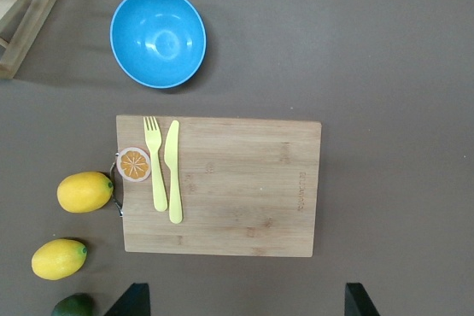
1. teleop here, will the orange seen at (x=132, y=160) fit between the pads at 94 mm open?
Yes
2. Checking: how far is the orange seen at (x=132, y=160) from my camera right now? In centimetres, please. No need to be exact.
54 cm
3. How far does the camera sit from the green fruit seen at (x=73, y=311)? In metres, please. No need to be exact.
0.56 m
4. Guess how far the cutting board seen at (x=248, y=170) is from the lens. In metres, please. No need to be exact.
0.55 m
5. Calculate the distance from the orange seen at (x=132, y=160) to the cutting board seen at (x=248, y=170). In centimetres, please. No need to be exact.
19 cm
